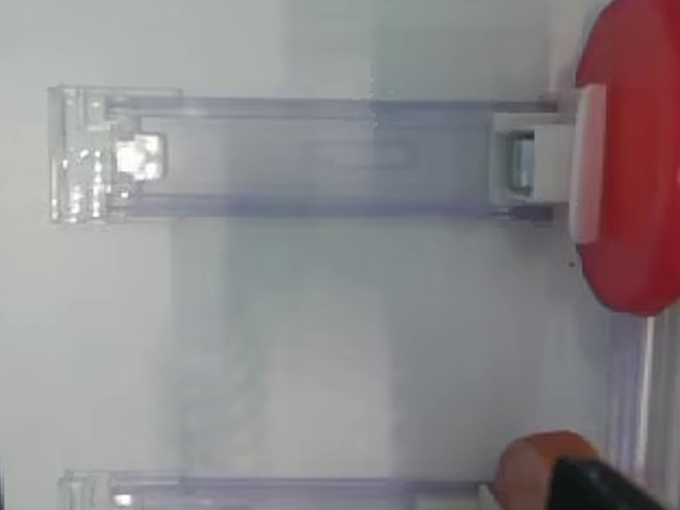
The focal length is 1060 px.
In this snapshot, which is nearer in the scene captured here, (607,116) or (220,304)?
(607,116)

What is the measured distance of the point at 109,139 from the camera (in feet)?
1.007

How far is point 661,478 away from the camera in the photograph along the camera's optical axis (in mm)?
336

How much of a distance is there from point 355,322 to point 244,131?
66mm

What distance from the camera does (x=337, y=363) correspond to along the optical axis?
12.69 inches

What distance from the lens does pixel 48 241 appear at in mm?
309

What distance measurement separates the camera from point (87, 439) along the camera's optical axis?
12.50 inches

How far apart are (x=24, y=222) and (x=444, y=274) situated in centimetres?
12.5

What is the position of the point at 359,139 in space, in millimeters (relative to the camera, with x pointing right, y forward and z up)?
(6, 314, 34)

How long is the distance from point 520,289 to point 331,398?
0.066 m

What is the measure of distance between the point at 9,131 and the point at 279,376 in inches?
4.24

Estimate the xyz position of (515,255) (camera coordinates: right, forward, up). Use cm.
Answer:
(5.3, 32.3, 0.0)

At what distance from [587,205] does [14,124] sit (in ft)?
0.530

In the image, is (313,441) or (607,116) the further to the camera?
(313,441)

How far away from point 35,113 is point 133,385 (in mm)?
85

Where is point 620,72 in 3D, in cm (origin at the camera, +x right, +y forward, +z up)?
(6.8, 26.5, 4.4)

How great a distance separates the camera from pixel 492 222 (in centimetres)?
32.1

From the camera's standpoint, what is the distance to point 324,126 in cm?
31.3

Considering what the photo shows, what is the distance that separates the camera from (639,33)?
257 mm

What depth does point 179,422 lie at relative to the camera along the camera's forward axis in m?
0.320
